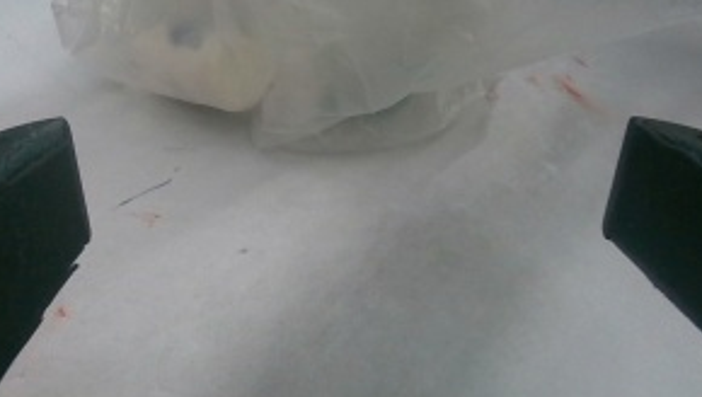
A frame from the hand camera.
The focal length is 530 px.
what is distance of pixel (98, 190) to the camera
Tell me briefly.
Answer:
The depth is 0.193 m.
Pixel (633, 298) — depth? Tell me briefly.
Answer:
Depth: 0.189 m.
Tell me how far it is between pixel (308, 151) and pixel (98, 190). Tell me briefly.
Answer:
Around 0.083 m, point to point.
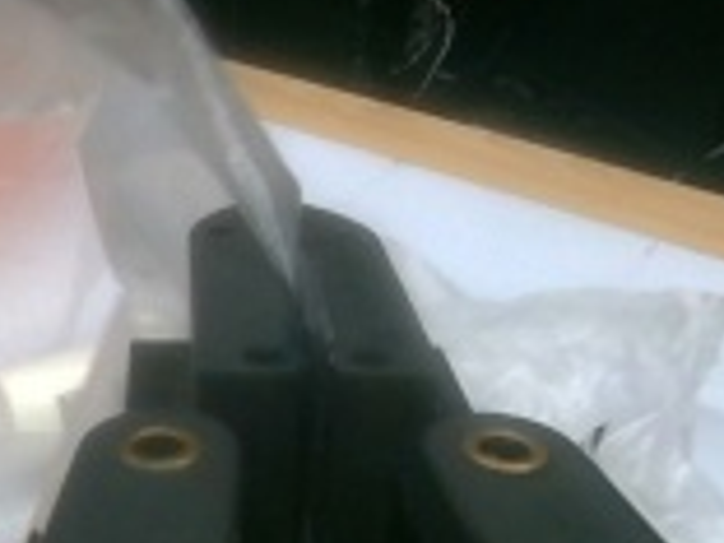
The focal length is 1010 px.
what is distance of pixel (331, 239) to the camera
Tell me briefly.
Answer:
The depth is 0.106 m.
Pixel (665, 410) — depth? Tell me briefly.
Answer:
Depth: 0.326 m.
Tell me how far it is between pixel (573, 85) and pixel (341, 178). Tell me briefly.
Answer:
Around 1.584 m, point to point.
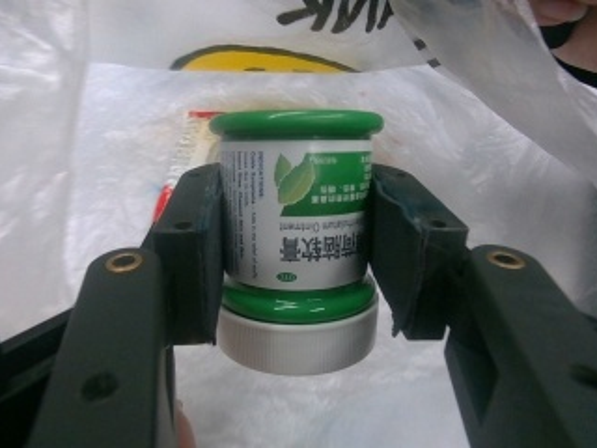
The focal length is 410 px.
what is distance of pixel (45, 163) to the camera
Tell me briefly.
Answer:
The depth is 0.230 m.
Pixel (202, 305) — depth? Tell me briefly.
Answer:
Depth: 0.080 m.
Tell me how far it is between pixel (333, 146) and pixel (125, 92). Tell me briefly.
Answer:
Around 0.245 m, point to point.
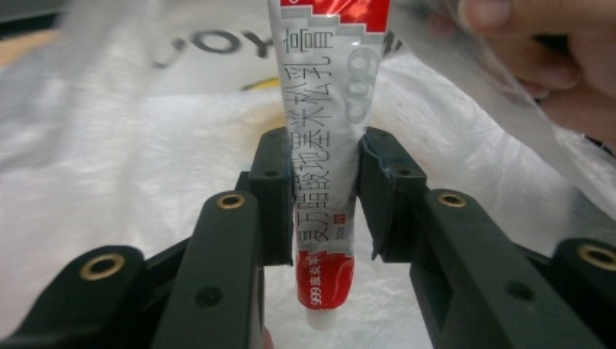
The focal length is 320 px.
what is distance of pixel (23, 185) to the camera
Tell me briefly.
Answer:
The depth is 0.222 m.
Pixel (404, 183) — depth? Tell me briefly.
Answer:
Depth: 0.077 m.
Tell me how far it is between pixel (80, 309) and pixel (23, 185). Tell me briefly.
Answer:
Around 0.240 m, point to point.
